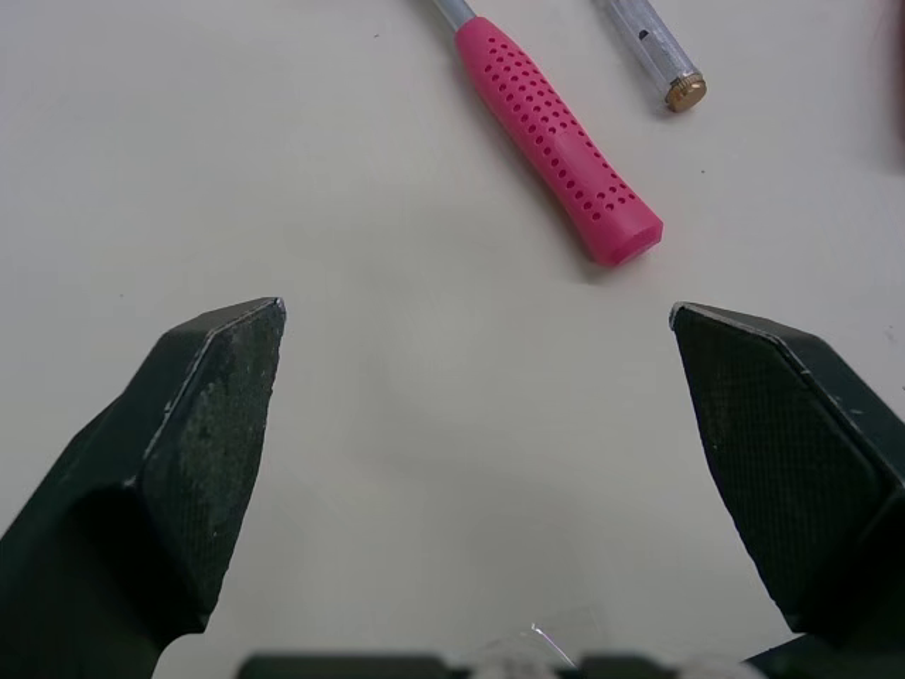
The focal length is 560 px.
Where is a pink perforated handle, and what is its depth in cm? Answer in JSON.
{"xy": [617, 227], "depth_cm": 16.9}
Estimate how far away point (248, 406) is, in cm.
7.9
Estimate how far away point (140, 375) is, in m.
0.063
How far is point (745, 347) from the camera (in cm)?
7.6
